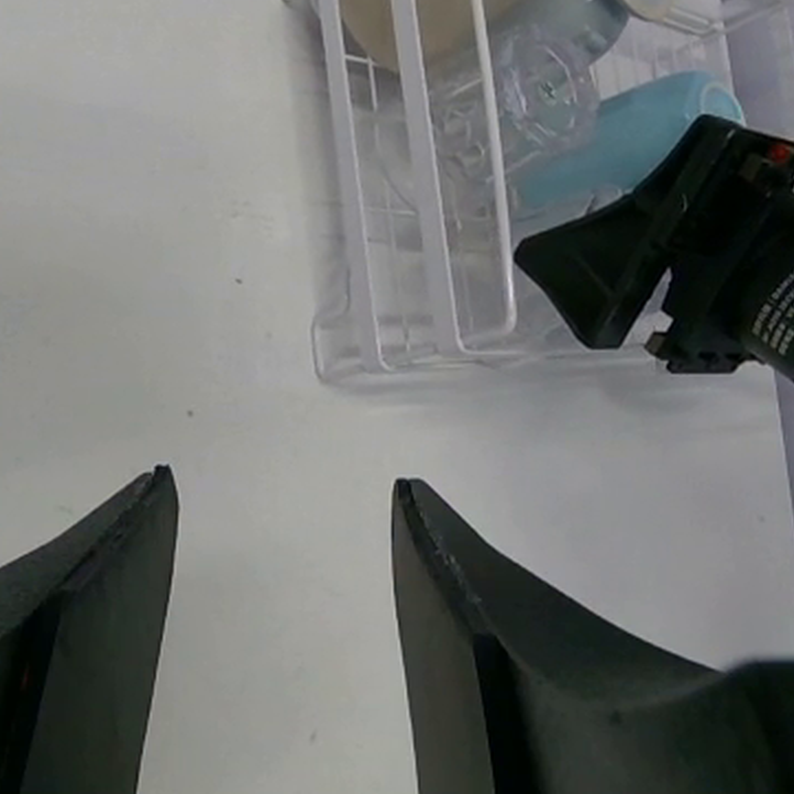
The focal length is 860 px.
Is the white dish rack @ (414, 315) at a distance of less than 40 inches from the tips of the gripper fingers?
Yes

